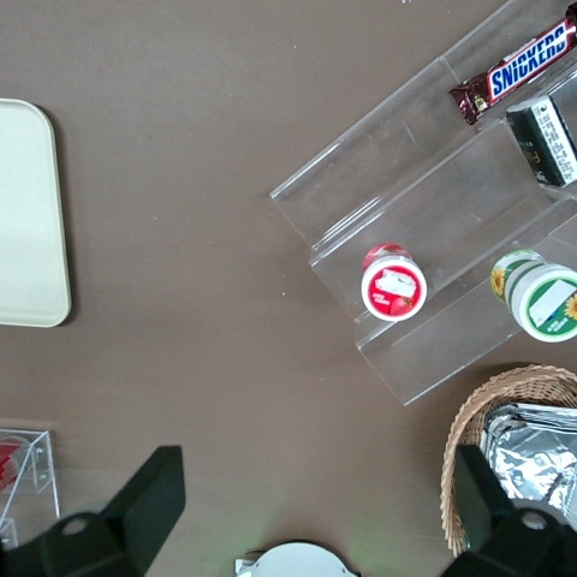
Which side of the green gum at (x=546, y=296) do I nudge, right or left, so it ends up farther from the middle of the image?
left

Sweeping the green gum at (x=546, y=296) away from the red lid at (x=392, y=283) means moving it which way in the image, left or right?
right

